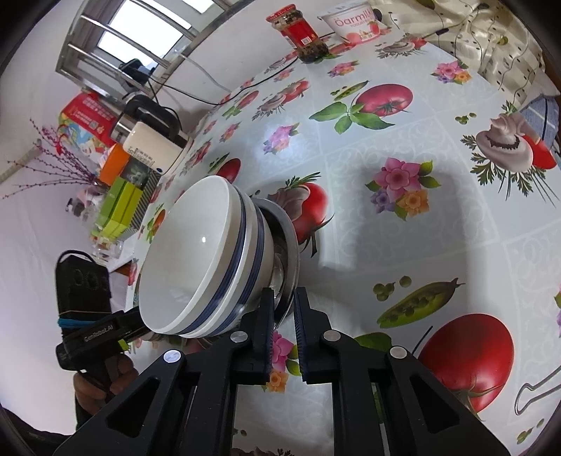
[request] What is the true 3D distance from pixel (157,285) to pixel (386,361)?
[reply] 0.165m
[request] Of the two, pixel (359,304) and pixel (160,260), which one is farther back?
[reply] pixel (160,260)
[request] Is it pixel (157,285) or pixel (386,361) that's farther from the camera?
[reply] pixel (157,285)
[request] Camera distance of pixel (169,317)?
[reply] 0.133m
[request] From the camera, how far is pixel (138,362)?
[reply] 0.306m
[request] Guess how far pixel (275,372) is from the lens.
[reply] 0.147m
